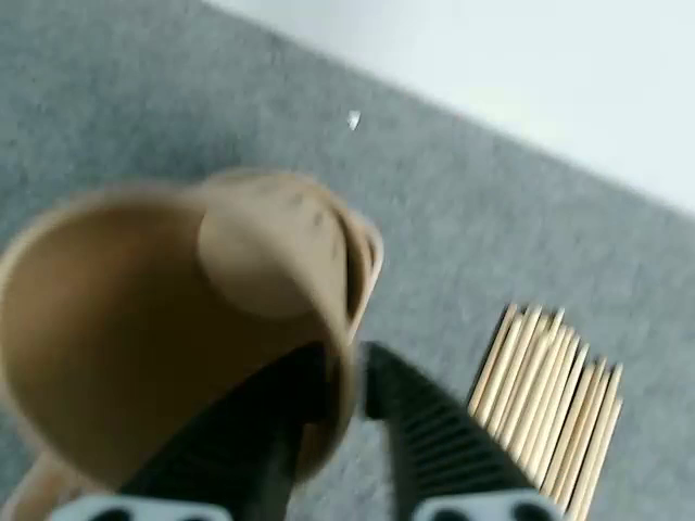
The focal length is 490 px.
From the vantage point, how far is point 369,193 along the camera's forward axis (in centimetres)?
36.9

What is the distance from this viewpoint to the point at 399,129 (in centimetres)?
39.4

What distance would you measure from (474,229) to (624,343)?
135mm

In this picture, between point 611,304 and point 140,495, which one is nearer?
point 140,495

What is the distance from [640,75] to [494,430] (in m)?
0.249

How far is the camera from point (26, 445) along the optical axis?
27.9cm

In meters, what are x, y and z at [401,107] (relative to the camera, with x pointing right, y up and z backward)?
(0.031, 0.125, -0.401)

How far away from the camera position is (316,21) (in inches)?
15.18

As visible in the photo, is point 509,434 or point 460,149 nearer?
point 509,434

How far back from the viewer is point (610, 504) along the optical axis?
12.40 inches

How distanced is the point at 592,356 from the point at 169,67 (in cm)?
38.2

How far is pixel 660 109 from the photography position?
335 millimetres

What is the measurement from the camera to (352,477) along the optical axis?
0.980 feet

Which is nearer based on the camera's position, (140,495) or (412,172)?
(140,495)

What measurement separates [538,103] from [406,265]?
6.23 inches

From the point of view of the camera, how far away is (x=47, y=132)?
0.347 metres

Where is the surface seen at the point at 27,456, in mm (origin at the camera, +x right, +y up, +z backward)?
(-190, -111, -277)
